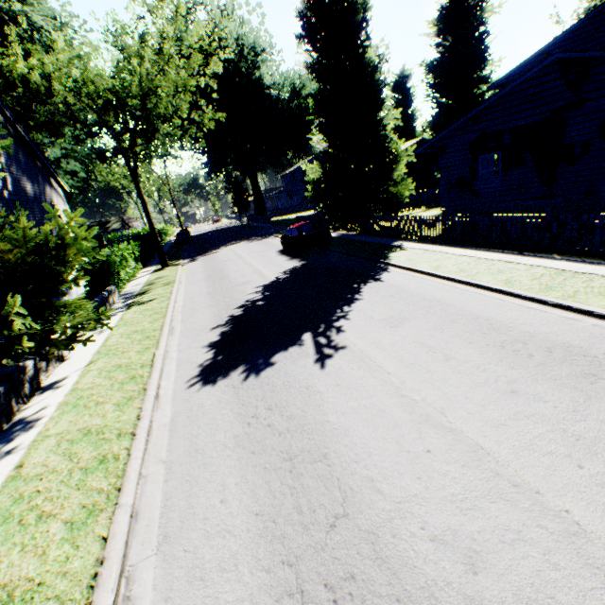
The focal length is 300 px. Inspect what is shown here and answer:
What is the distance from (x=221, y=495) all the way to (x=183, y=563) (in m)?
0.77

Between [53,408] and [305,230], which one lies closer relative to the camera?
[53,408]

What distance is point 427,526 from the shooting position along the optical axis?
3.11 m

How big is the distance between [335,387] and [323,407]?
57cm

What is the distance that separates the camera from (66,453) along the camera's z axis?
16.8ft

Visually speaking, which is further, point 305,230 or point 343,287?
point 305,230

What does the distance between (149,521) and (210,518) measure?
0.81m

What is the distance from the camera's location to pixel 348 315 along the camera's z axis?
851 cm

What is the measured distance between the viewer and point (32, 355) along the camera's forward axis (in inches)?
309

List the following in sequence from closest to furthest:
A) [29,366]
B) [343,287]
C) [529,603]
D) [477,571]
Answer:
[529,603] < [477,571] < [29,366] < [343,287]

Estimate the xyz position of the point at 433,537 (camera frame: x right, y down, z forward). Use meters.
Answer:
(1.30, 2.33, 3.01)

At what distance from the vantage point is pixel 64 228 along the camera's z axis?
22.7ft

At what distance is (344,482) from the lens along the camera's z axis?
374 centimetres

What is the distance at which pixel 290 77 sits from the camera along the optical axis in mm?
42500

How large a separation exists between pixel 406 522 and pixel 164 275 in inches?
792

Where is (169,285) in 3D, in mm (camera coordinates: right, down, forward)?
(-7265, -905, 16547)

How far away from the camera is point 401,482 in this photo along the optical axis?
3.60 m

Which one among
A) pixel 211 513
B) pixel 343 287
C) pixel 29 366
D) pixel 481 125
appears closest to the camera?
pixel 211 513

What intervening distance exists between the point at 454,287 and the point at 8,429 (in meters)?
11.2

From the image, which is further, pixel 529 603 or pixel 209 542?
pixel 209 542

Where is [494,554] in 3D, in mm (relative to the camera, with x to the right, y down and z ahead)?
(1771, 2320, 2785)

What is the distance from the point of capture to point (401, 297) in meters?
9.02

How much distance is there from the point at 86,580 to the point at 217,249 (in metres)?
27.9
